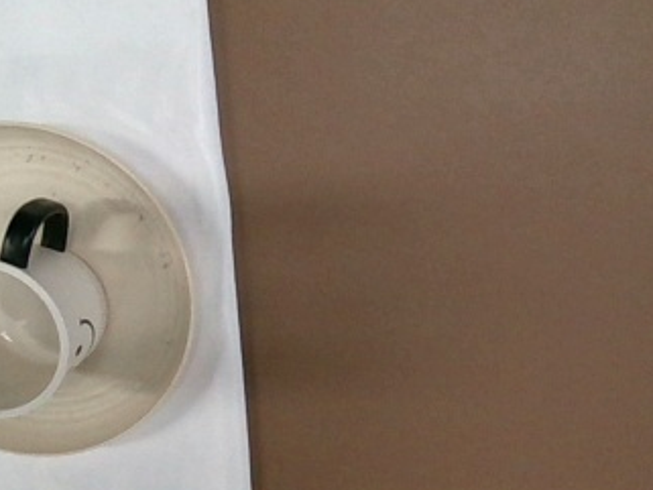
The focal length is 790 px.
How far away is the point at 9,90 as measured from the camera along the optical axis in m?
0.54

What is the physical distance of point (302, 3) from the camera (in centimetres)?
51.9

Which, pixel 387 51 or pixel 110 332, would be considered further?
pixel 110 332

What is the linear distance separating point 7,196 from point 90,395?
0.478 ft

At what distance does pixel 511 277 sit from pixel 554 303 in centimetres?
3.6

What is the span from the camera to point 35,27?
1.739 feet

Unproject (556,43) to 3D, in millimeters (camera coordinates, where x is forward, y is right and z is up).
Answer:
(509, 148, 128)

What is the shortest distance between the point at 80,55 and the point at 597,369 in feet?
1.33

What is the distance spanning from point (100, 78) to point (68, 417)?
233 mm

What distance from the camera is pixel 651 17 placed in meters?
0.50

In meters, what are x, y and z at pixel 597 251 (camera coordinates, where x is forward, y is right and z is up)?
(0.527, 0.185, -0.004)

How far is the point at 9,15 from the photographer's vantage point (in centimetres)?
53.0

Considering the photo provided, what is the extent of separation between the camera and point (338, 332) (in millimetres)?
551

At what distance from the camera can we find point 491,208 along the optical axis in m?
0.53

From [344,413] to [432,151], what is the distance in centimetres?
19.5

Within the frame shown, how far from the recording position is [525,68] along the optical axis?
0.51 metres

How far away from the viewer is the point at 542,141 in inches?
20.45

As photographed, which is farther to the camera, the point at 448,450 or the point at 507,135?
the point at 448,450

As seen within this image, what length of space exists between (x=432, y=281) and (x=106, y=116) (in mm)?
241

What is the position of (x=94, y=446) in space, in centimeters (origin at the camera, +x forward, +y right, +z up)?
(54.8, -16.1, -14.1)
